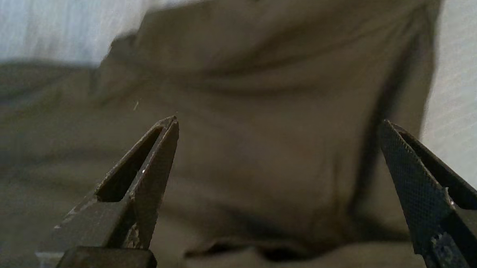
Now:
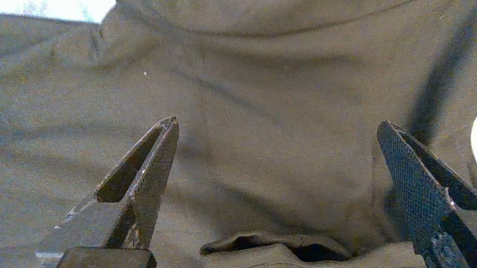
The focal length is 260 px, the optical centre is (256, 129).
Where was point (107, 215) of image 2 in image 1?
on the gripper
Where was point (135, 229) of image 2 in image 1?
on the gripper
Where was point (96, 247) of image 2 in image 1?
on the gripper
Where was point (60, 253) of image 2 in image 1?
on the gripper
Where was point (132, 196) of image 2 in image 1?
on the gripper
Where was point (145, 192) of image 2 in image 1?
on the gripper
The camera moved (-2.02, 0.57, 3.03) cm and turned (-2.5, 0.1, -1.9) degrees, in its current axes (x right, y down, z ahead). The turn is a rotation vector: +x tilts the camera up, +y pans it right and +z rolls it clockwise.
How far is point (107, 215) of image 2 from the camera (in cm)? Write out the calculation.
In image 1: it moves with the camera, so can't triangulate
Depth ≈ 6.6 cm
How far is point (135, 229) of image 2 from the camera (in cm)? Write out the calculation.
In image 1: it moves with the camera, so can't triangulate
Depth ≈ 7.4 cm
